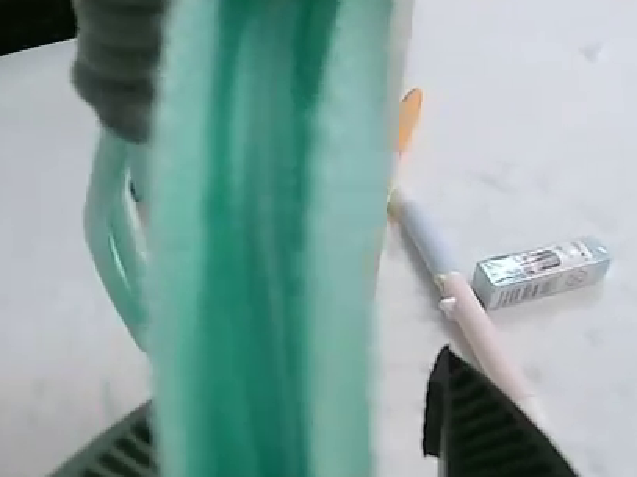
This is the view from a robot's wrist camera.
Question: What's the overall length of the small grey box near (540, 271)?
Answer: 61 millimetres

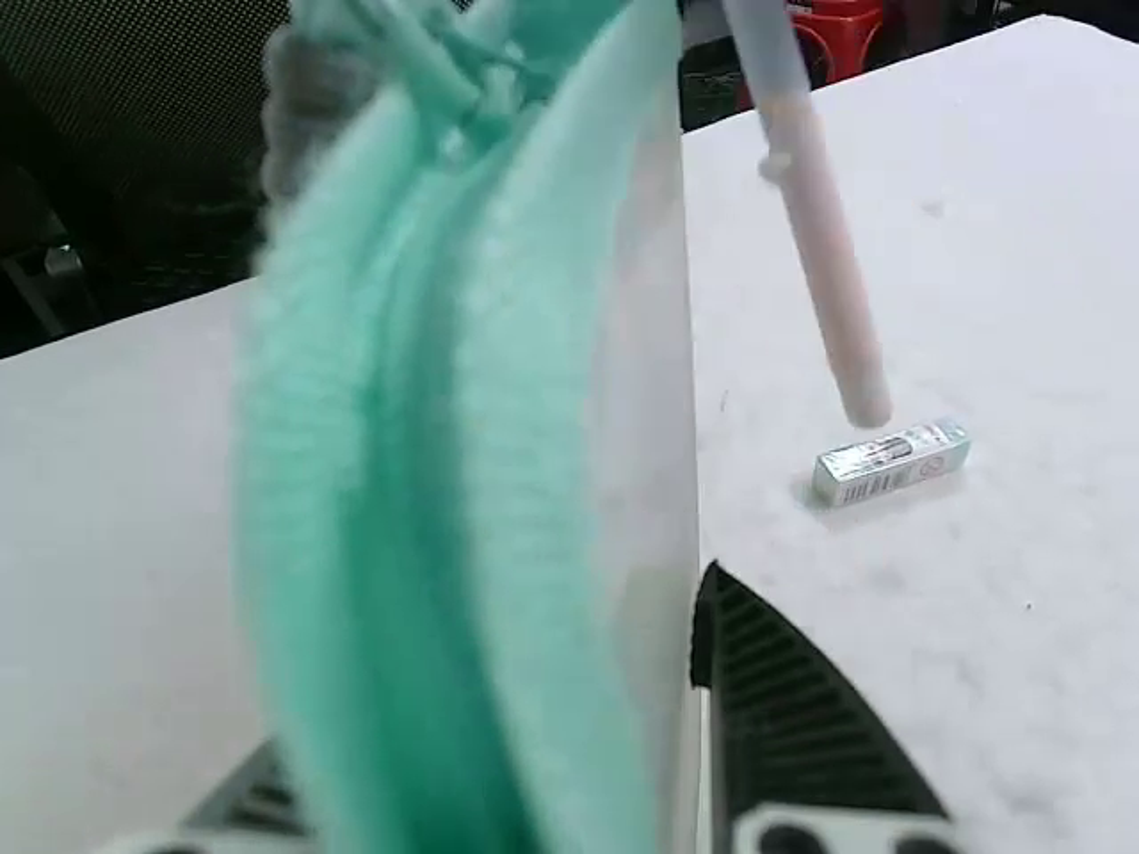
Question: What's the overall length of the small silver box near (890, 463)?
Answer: 62 millimetres

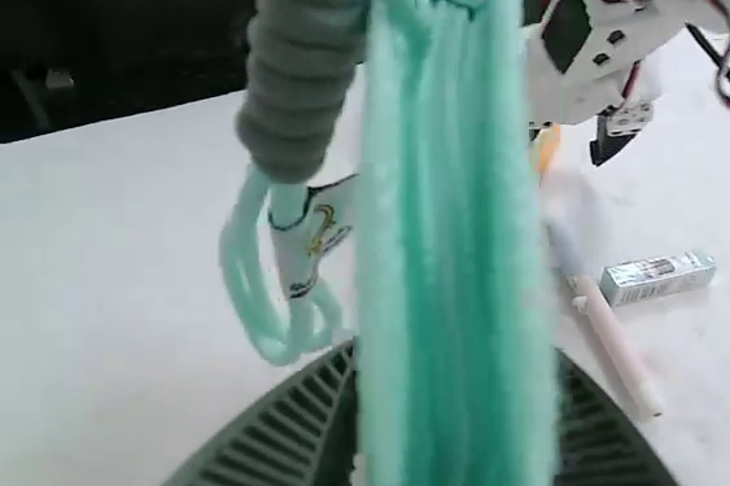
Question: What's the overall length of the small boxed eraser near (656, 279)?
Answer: 61 millimetres

